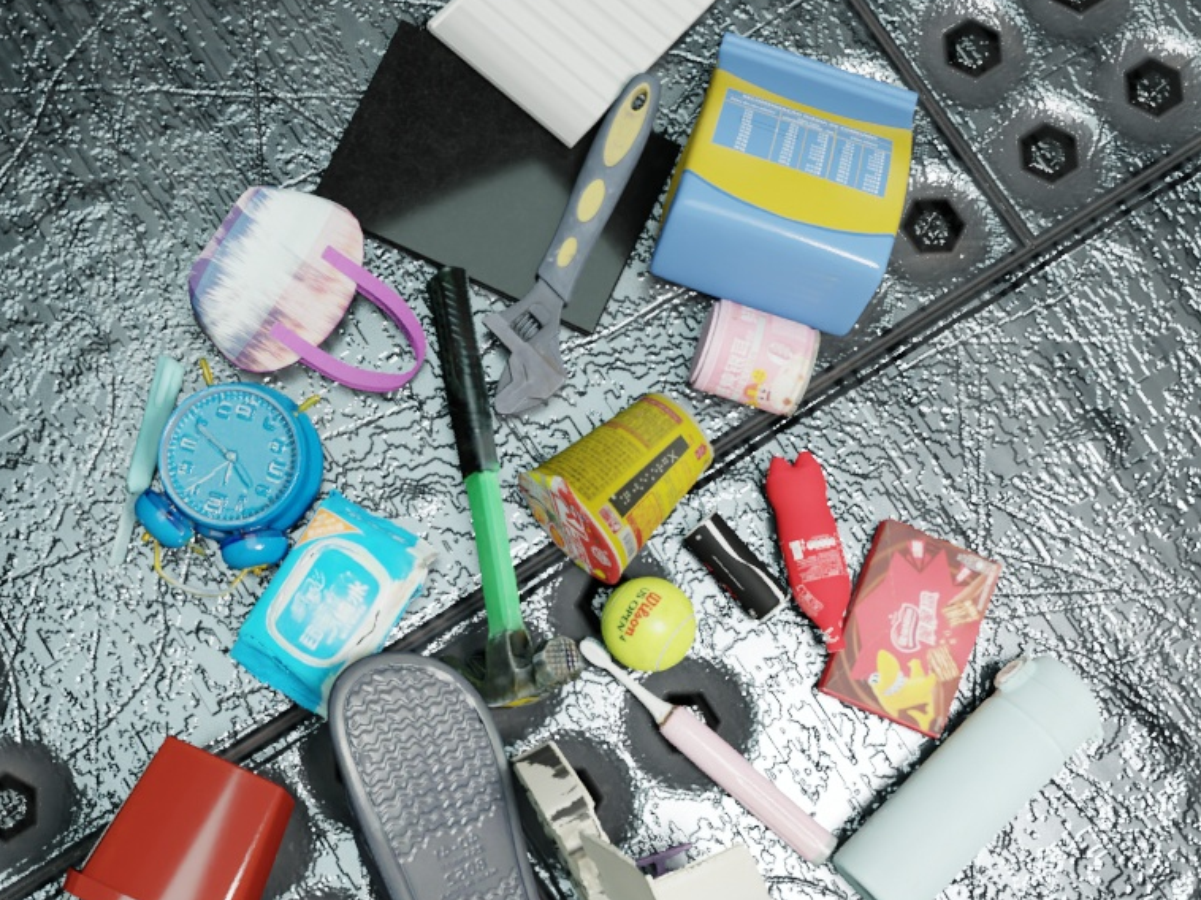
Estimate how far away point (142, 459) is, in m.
1.037
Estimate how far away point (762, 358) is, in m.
1.002
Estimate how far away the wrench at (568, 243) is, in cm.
105.3
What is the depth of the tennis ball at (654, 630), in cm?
100.6
